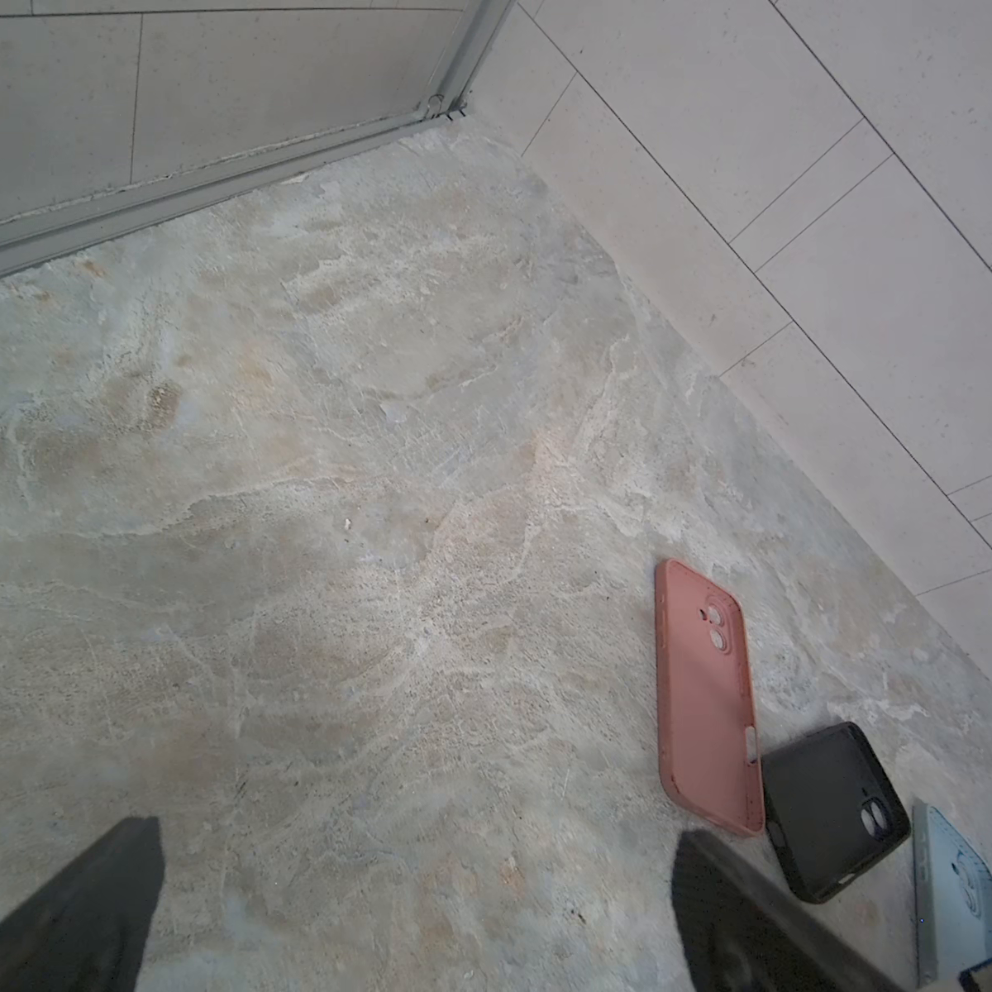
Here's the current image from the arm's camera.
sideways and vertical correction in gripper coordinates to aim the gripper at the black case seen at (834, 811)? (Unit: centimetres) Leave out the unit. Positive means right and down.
28.0, 23.2
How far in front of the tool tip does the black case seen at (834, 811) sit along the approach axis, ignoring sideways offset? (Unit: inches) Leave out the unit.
7.3
